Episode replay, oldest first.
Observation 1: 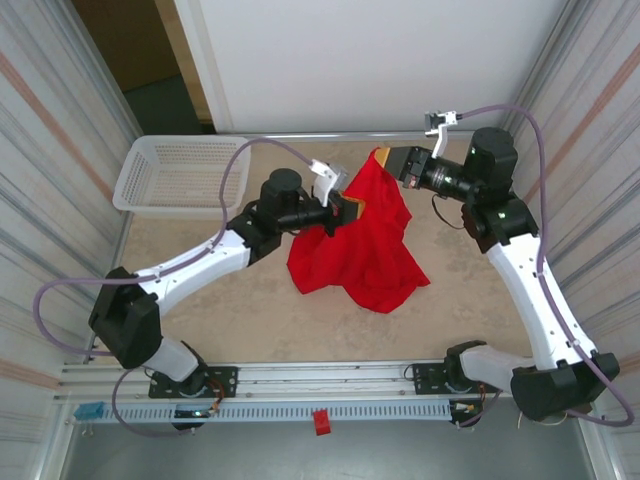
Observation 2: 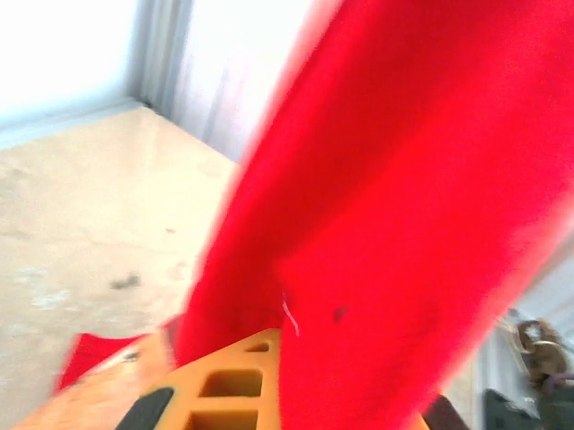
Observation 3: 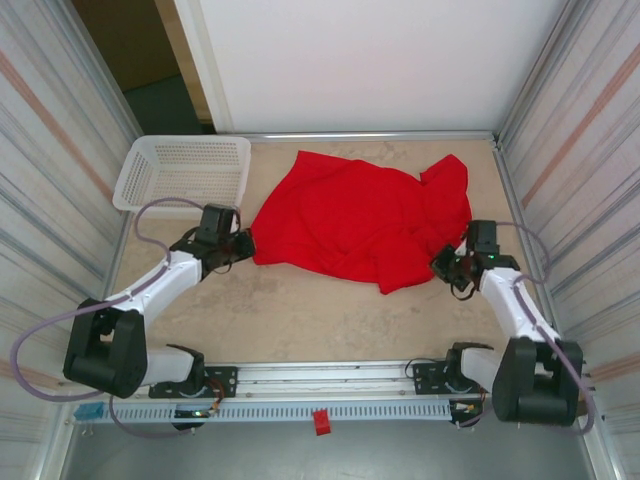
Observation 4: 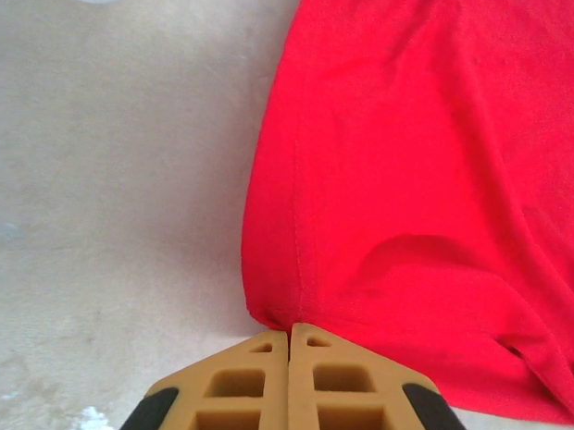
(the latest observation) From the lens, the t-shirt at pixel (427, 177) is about 20.1 cm away.
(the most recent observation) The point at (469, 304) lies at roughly 19.7 cm from the camera.
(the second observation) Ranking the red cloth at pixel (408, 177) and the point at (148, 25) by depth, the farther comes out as the point at (148, 25).
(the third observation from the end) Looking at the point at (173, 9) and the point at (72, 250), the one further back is the point at (173, 9).
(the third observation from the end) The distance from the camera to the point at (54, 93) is 61.5 cm.
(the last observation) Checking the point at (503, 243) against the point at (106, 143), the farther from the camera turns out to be the point at (503, 243).
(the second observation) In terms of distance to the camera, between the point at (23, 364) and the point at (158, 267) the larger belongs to the point at (158, 267).
